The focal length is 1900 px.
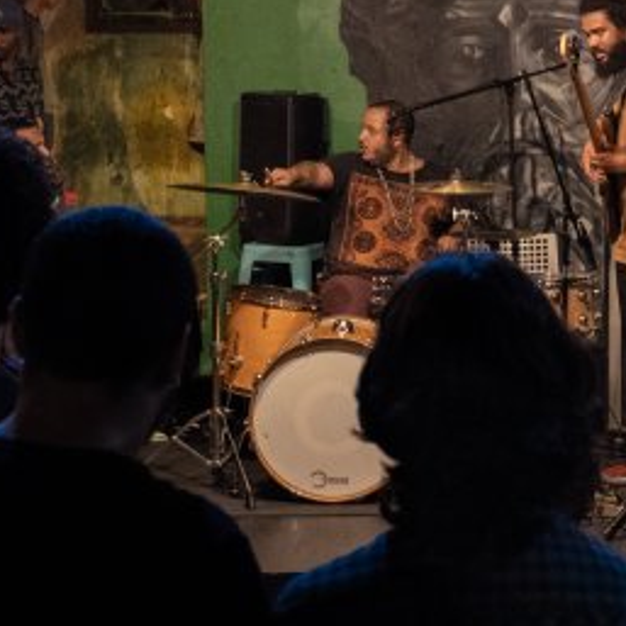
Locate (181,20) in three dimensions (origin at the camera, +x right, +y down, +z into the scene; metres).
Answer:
(-0.80, -1.79, 11.66)

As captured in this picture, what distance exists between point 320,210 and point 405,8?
1.23m

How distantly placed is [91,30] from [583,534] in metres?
9.82

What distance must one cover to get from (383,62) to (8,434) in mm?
8303

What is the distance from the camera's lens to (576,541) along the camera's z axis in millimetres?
2252

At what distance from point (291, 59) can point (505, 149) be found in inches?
50.5

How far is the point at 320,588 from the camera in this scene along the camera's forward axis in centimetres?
227

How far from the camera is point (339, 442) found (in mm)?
8564

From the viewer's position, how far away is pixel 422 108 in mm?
9948

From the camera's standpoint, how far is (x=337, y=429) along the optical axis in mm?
8555

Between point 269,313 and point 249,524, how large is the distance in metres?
1.05

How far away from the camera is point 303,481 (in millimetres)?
8653

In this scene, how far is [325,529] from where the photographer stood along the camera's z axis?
27.0ft

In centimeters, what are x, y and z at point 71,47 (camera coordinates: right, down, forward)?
(-147, -162, 1173)

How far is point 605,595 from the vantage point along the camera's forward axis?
222 centimetres

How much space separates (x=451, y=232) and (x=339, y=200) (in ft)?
2.61

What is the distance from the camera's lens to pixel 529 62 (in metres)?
10.2

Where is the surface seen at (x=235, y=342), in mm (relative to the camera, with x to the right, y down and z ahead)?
(-361, 136, 8940)
